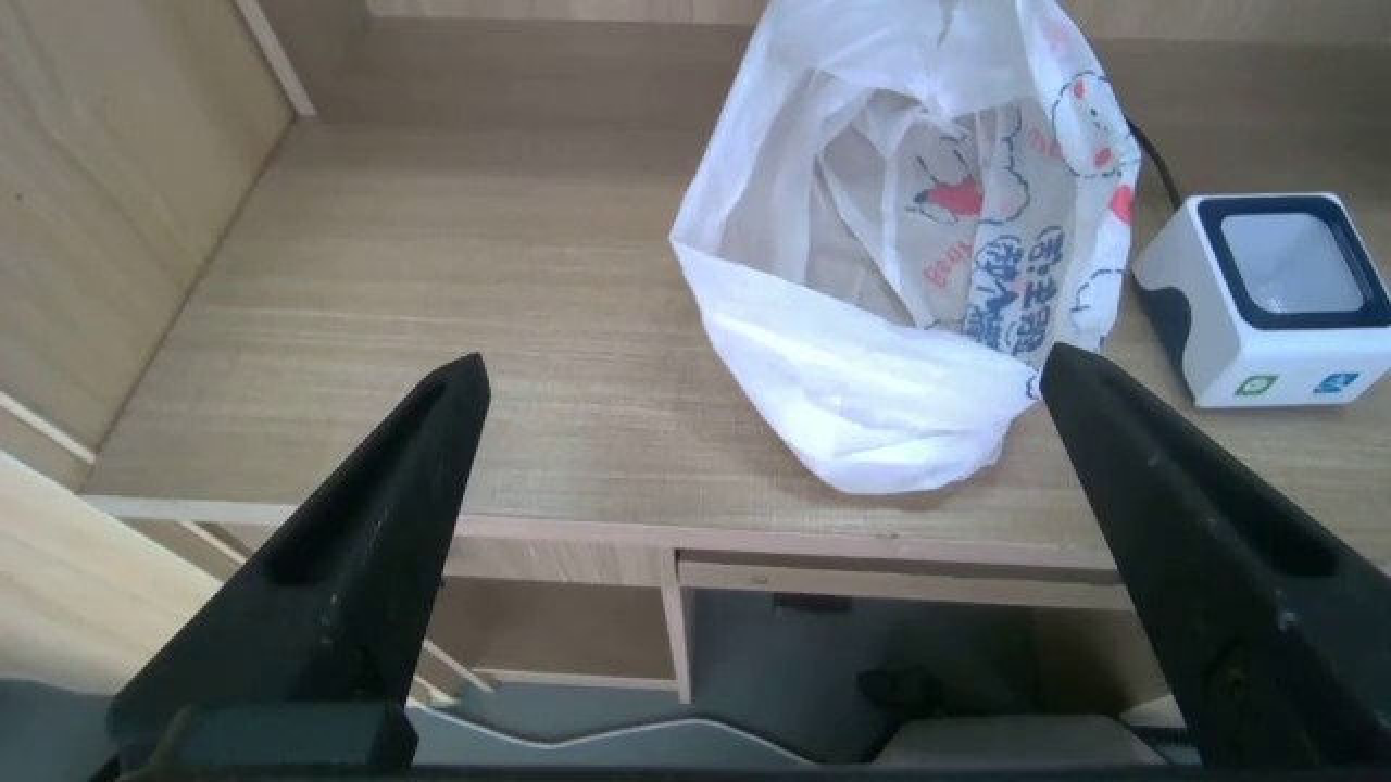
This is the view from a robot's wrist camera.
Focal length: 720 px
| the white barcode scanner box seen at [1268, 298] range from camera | 38.8 centimetres |
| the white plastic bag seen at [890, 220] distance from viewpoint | 48.8 centimetres |
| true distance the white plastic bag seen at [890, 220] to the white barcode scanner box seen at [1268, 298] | 21.6 centimetres |
